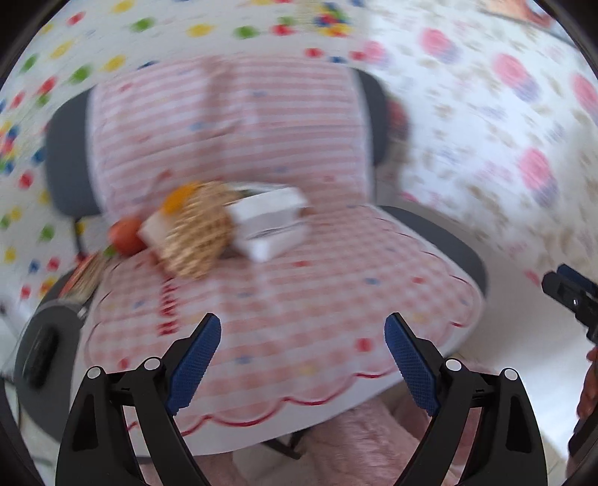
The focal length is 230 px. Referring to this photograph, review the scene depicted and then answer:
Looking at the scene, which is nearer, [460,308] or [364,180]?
[460,308]

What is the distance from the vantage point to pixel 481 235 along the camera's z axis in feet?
1.712

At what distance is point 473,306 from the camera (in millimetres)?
271

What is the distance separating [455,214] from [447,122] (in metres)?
0.283

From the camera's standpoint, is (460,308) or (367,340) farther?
(460,308)

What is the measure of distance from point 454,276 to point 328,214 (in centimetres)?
28.3

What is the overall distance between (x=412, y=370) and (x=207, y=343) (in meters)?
0.089

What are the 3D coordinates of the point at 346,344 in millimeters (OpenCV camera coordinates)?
(46, 92, 221)

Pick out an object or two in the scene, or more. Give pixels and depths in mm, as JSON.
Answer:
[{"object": "table", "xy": [336, 299], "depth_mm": 270}]

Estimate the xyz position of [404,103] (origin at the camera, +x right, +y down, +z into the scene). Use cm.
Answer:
(33.6, -49.6, 57.9)

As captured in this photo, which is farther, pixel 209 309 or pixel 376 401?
pixel 376 401

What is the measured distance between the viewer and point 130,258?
1.089ft

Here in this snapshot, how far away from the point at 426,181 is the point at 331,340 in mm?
639

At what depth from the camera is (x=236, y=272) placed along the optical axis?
0.301m

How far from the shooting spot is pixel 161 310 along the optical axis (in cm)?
23.9

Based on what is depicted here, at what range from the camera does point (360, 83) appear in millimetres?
420

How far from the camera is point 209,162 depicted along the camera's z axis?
36.3 cm

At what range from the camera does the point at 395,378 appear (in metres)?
0.211
